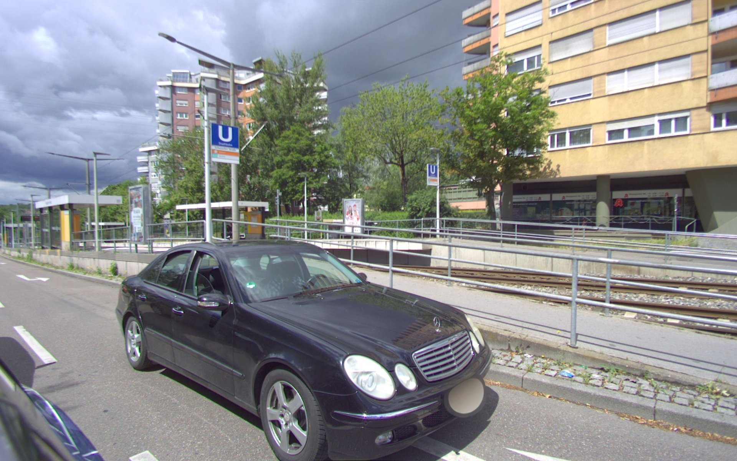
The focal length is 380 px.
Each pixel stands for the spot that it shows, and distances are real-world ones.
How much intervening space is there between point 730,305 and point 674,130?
18.0 metres

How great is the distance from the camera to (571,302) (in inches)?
314

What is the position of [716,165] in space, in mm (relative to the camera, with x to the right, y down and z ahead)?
(18052, -3165, 19562)

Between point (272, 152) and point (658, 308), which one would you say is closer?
point (658, 308)

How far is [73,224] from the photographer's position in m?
19.4

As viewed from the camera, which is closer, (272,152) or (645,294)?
(645,294)

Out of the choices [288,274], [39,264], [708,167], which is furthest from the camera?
[39,264]

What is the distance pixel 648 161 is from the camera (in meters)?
21.1

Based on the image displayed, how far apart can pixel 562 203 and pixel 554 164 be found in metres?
4.60

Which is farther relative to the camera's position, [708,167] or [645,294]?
[708,167]

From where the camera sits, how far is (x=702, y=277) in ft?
33.3

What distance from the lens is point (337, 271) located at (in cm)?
434

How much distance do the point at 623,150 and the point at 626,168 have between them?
0.99 metres

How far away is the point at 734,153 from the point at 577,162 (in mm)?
6897

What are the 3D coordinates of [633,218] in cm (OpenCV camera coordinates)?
(1752, -67, 2481)

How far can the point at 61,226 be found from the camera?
68.1 feet

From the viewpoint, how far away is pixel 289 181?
1882 inches

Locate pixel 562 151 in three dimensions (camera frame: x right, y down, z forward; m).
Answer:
(12.58, -4.76, 24.11)

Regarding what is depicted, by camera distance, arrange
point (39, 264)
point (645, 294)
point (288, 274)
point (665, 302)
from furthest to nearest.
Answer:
point (39, 264) > point (645, 294) > point (665, 302) > point (288, 274)

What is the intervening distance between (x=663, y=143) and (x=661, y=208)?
205 inches

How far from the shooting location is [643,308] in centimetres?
711

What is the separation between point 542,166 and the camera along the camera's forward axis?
25.0 metres

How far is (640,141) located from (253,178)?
42.3 meters
